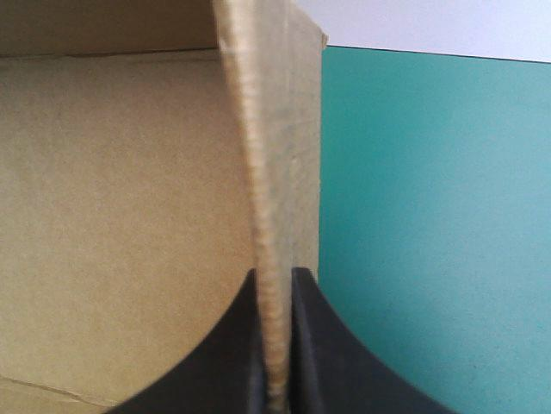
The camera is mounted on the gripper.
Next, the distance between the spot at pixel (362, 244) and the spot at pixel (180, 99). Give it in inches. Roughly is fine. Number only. 11
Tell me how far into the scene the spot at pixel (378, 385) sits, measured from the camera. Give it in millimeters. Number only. 67
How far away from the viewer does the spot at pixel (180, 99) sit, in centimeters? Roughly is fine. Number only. 20
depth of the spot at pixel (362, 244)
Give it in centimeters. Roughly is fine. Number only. 43
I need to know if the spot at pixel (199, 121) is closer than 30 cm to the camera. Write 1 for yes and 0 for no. 1
